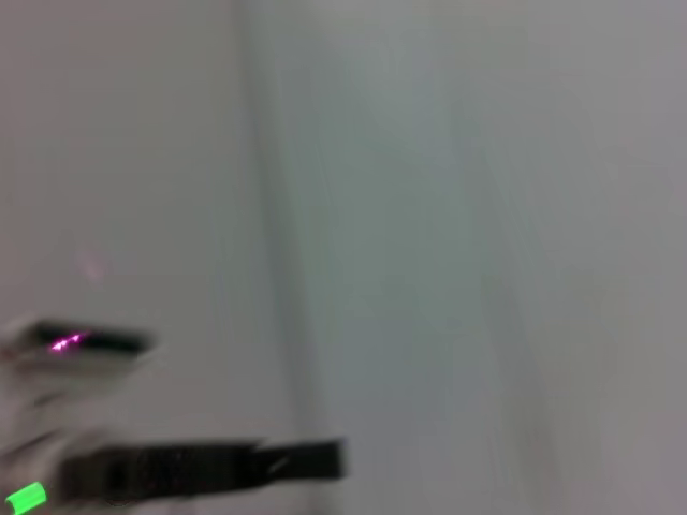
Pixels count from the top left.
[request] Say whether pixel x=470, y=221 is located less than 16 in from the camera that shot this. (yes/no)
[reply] No
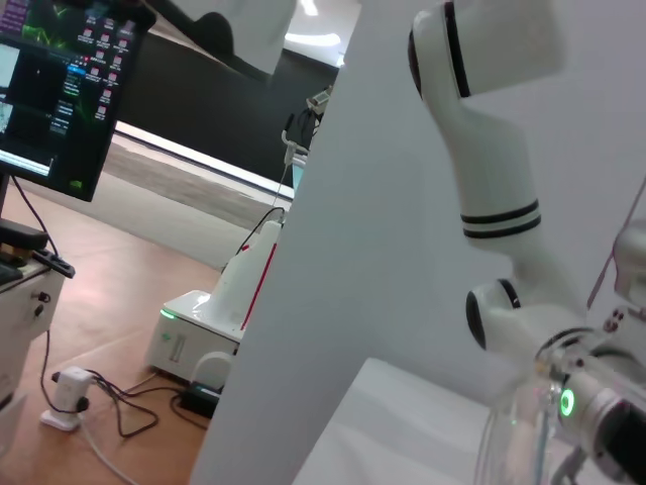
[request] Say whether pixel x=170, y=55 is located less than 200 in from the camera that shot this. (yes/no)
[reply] Yes
